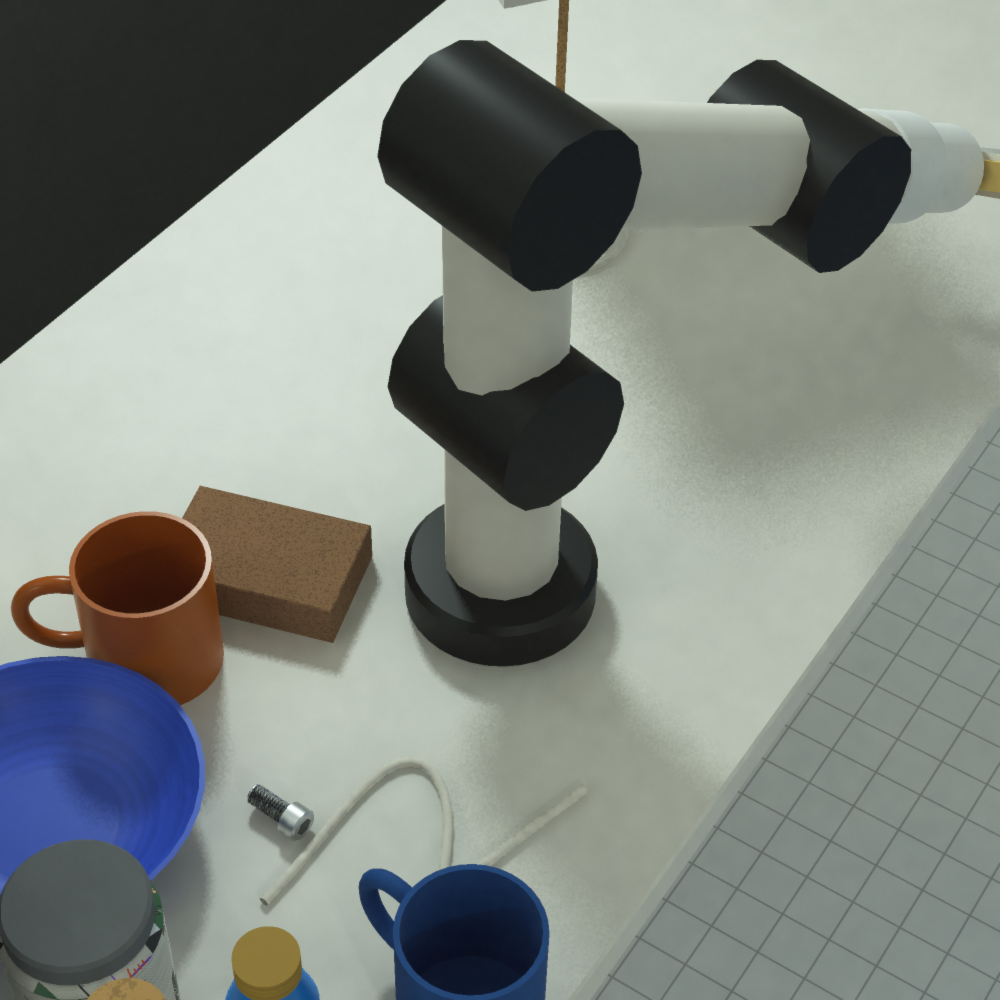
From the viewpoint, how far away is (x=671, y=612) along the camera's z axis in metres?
1.199

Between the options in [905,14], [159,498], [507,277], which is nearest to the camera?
[507,277]

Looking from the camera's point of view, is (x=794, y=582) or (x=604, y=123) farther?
(x=794, y=582)

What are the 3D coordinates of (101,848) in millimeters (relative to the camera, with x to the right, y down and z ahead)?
(-183, 160, 936)

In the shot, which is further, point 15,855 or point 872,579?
point 872,579

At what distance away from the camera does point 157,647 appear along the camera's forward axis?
1104 mm

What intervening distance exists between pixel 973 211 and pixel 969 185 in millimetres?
210

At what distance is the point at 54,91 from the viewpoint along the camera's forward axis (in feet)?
5.029

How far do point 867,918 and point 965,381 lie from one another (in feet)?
3.123

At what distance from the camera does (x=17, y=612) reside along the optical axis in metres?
1.124

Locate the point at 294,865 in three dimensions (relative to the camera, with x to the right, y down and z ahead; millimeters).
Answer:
(-108, 192, 1070)

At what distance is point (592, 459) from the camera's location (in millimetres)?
1091

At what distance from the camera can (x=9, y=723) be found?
1116 mm

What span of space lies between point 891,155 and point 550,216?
0.267 metres

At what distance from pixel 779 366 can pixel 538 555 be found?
0.286 metres

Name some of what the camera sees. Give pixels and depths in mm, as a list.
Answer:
- box (281, 562): 1181 mm
- mug (461, 934): 1021 mm

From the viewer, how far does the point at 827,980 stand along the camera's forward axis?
6.832 feet

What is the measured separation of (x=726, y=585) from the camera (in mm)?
1214
